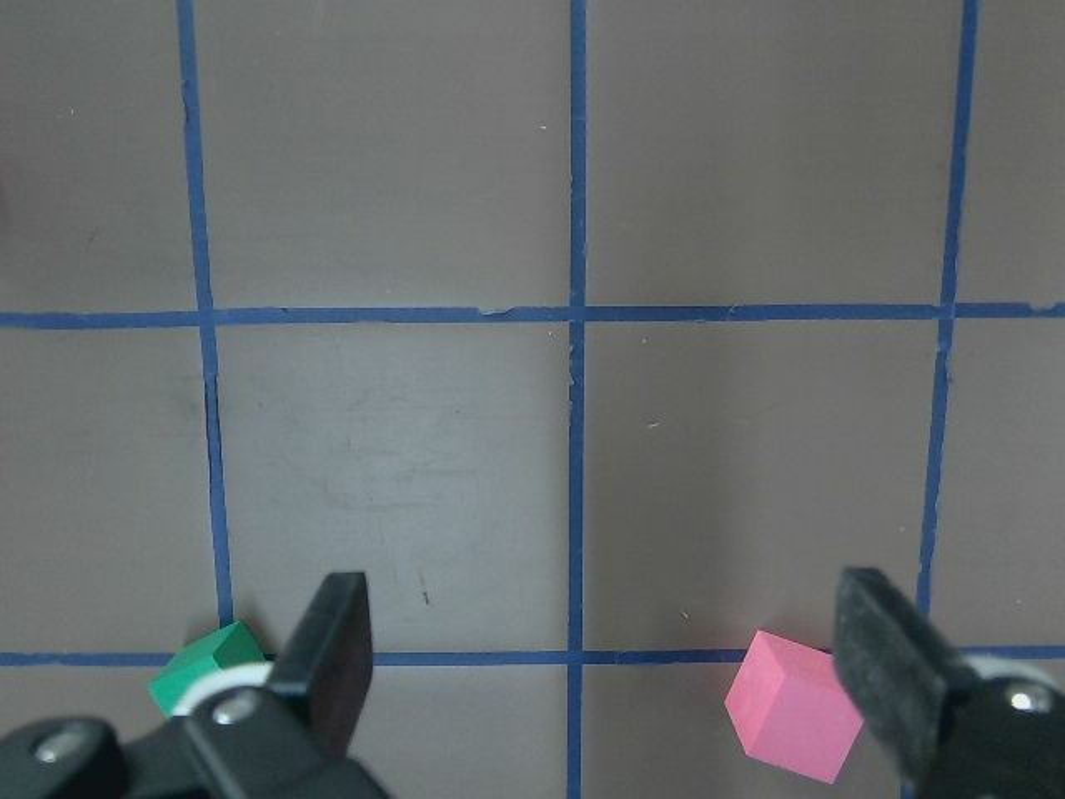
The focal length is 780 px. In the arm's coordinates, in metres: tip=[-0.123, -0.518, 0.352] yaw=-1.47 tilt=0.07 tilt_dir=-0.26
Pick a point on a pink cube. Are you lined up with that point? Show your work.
Pink cube: at (796, 723)
Going straight down, the gripper lands at: (562, 382)
Gap right in the picture ≈ 0.139 m
Gap up in the picture ≈ -0.203 m
Picture right, in the arm's axes = (cos(yaw), sin(yaw)) = (cos(-1.47), sin(-1.47)) = (0.101, -0.995)
Picture up, in the arm's axes = (-sin(yaw), cos(yaw)) = (0.995, 0.101)
Move = gap right × picture right + gap up × picture up = 0.139 × (0.101, -0.995) + (-0.203) × (0.995, 0.101) = (-0.188, -0.159) m
New position = tip + move = (-0.123, -0.518) + (-0.188, -0.159) = (-0.311, -0.677) m
Distance to move = √((-0.188)² + (-0.159)²) = 0.246 m
Lined up (within 0.02 m)? 0.246 ≥ 0.02, so no
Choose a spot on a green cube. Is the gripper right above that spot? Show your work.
Green cube: at (227, 648)
Going straight down, the gripper lands at: (562, 382)
Gap right in the picture ≈ -0.218 m
Gap up in the picture ≈ -0.167 m
Picture right, in the arm's axes = (cos(yaw), sin(yaw)) = (cos(-1.47), sin(-1.47)) = (0.101, -0.995)
Picture up, in the arm's axes = (-sin(yaw), cos(yaw)) = (0.995, 0.101)
Move = gap right × picture right + gap up × picture up = -0.218 × (0.101, -0.995) + (-0.167) × (0.995, 0.101) = (-0.188, 0.200) m
New position = tip + move = (-0.123, -0.518) + (-0.188, 0.200) = (-0.311, -0.318) m
Distance to move = √((-0.188)² + 0.200²) = 0.274 m
Lined up (within 0.02 m)? 0.274 ≥ 0.02, so no
